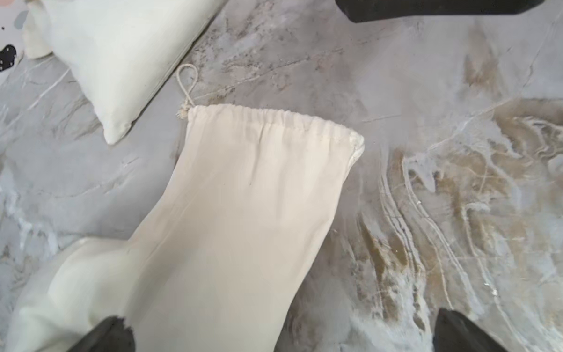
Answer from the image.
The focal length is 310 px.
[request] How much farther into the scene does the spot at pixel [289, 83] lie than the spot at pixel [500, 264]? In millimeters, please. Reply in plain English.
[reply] Approximately 77 mm.
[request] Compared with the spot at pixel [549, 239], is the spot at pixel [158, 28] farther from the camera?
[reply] Yes
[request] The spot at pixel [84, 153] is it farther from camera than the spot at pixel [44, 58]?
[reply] No
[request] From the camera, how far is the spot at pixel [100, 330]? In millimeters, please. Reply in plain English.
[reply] That's 88 mm.
